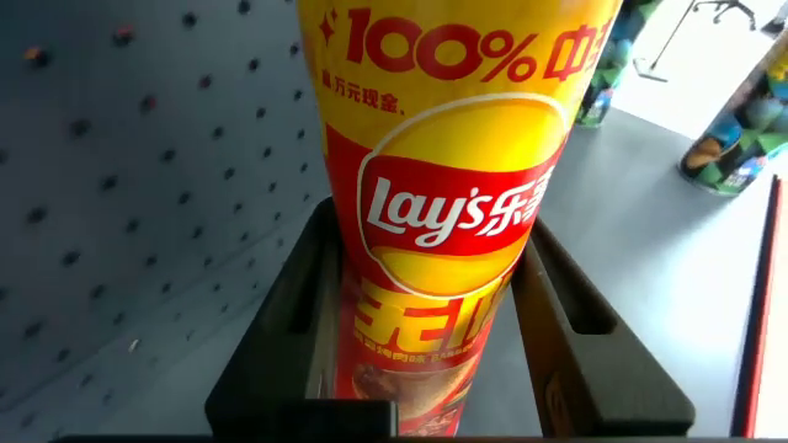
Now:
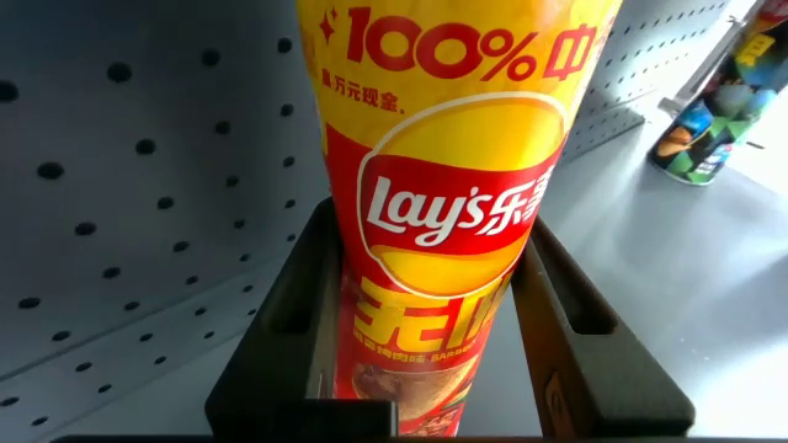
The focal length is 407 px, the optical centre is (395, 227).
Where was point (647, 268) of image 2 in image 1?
[558, 206]
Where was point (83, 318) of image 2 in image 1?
[78, 338]
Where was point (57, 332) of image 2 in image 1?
[57, 355]
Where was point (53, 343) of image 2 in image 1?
[56, 365]
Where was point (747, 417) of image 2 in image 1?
[641, 305]
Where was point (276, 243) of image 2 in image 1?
[235, 243]
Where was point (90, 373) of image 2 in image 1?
[92, 387]
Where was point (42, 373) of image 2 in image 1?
[50, 394]
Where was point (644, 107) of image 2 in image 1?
hidden
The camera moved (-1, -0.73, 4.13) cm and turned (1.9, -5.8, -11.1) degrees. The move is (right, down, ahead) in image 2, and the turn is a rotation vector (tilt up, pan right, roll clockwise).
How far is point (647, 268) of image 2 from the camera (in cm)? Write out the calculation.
Match in image 1: (558, 206)
Lens distortion: small
Corrected for the turn = (558, 206) rotated by (-1.9, 5.8, 11.1) degrees = (608, 256)
Parallax in x = 608 - 647 = -39 px
Pixels from centre = 608 - 395 = 213 px
Depth = (focal length · move right - pixels from centre · move ahead) / parallax = (407 · (-1) - 213 · 4.13) / (-39) = (-407 - 879.69) / (-39) = -1286.69 / (-39) = 33.0 cm
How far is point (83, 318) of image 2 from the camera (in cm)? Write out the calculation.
Match in image 1: (78, 338)
Lens distortion: small
Corrected for the turn = (78, 338) rotated by (-1.9, 5.8, 11.1) degrees = (122, 289)
Parallax in x = 122 - 83 = 39 px
Pixels from centre = 122 - 395 = -273 px
Depth = (focal length · move right - pixels from centre · move ahead) / parallax = (407 · (-1) - (-273) · 4.13) / 39 = (-407 - (-1127.49)) / 39 = 720.49 / 39 = 18.5 cm
